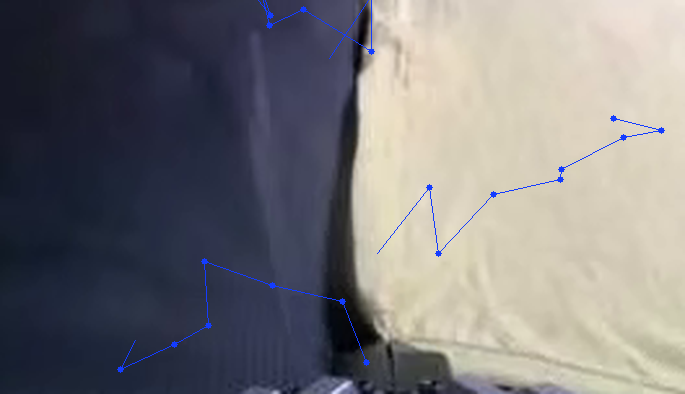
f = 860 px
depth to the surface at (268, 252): 259 millimeters
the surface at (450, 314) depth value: 265 millimeters
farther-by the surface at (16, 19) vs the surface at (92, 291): 77 millimeters
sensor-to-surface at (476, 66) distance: 386 millimeters
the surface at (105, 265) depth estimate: 234 millimeters
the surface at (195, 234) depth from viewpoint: 254 millimeters
